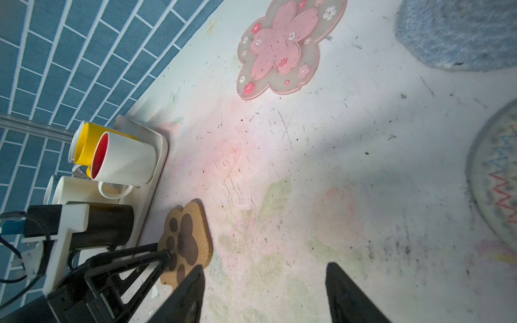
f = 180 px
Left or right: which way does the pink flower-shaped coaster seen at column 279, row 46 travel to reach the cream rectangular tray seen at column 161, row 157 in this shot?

Left.

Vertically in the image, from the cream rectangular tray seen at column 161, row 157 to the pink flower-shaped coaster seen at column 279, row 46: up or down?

Up.

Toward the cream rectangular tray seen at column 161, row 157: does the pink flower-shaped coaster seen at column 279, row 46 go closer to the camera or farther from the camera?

Farther.

